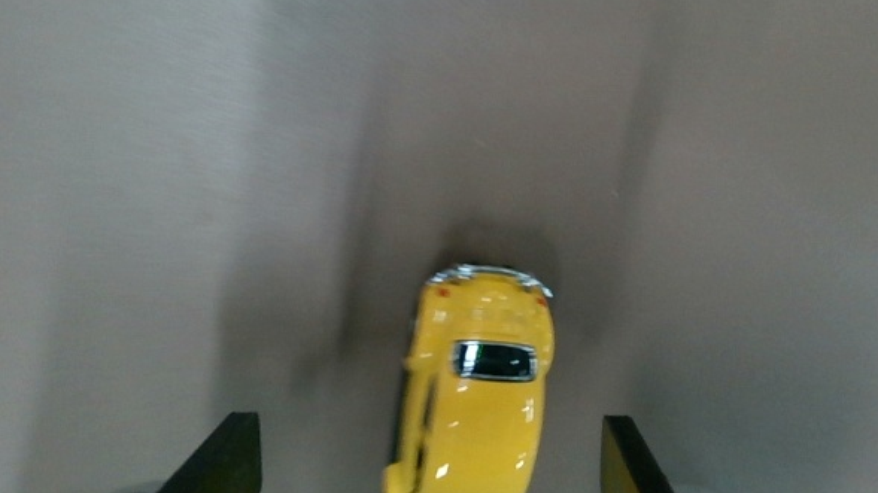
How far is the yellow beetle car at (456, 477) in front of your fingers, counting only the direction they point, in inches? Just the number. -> 0.4
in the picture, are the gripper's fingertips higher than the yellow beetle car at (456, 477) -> yes
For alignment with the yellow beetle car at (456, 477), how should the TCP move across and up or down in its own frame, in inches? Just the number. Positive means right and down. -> [0.3, 0.8]
